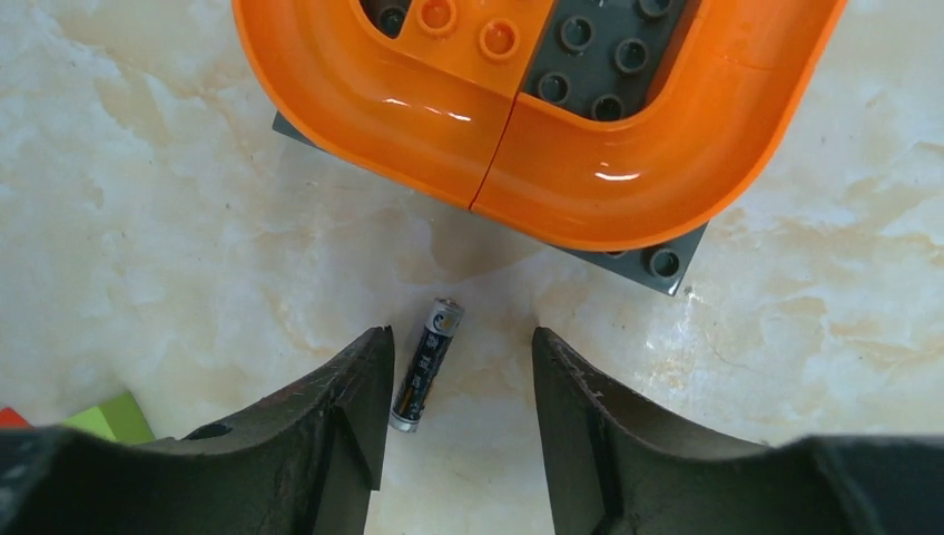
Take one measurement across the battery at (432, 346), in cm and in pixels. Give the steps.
Physical span ≈ 4.4 cm
Edges: (399, 429), (451, 300)
Span in pixels = √((451 - 399)² + (429 - 300)²) = 139 px
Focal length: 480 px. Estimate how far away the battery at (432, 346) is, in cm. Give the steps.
Distance = focal length × physical span / span in pixels = 480 × 4.4 / 139 = 15.2 cm
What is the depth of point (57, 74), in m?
0.148
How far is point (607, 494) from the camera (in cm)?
6.8
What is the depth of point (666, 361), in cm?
15.0
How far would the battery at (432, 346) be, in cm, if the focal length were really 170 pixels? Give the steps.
Distance = focal length × physical span / span in pixels = 170 × 4.4 / 139 = 5.4 cm
